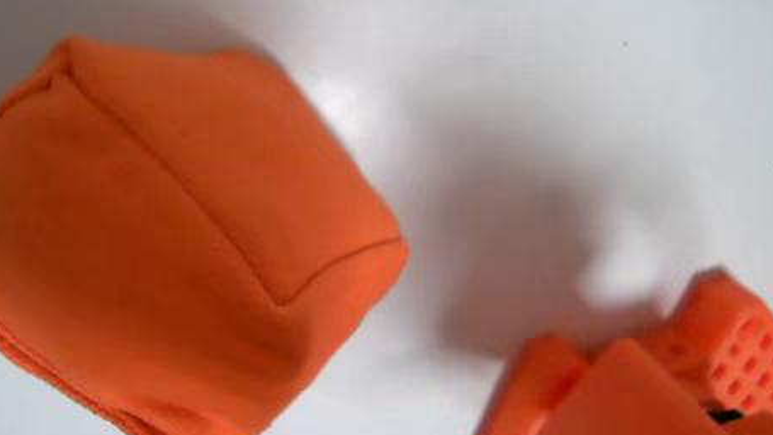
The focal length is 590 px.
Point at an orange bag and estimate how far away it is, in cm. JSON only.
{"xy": [169, 245], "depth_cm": 8.6}
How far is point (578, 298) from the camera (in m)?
0.172
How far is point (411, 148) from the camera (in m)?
0.144
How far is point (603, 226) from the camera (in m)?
0.162
